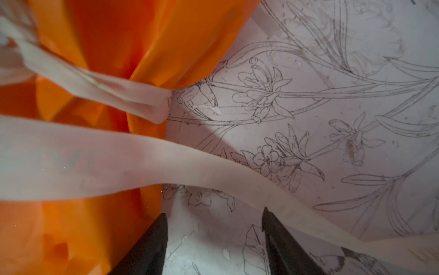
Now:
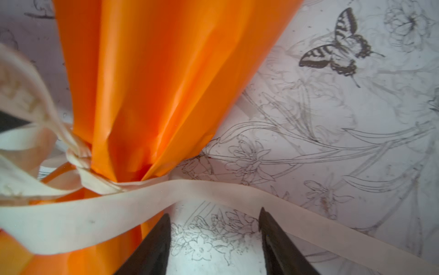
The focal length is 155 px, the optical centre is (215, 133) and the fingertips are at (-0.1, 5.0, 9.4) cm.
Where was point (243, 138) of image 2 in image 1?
[258, 63]
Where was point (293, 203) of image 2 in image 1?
[313, 145]
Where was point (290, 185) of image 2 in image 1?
[312, 124]
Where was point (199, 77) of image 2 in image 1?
out of view
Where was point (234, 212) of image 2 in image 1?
[241, 153]
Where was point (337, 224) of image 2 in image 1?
[362, 171]
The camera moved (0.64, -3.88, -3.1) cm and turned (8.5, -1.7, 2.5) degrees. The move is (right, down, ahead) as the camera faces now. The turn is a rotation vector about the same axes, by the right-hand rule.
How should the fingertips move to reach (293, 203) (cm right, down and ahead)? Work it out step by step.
Match in image 1: (313, 145)
Lens distortion: small, but non-square pixels can throw off triangulation
Estimated depth: about 14.7 cm
Right of the camera: about 7.4 cm
Down from the camera: about 6.2 cm
Offset = (right, down, depth) - fingertips = (7.4, 6.2, 14.7) - (-0.1, 5.0, 9.4) = (7.5, 1.2, 5.3) cm
Between the fingers? no
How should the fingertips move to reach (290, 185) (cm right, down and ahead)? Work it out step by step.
Match in image 1: (312, 124)
Lens distortion: small, but non-square pixels can throw off triangulation
Estimated depth: about 14.9 cm
Right of the camera: about 7.2 cm
Down from the camera: about 4.6 cm
Offset = (right, down, depth) - fingertips = (7.2, 4.6, 14.9) - (-0.1, 5.0, 9.4) = (7.3, -0.4, 5.5) cm
Between the fingers? no
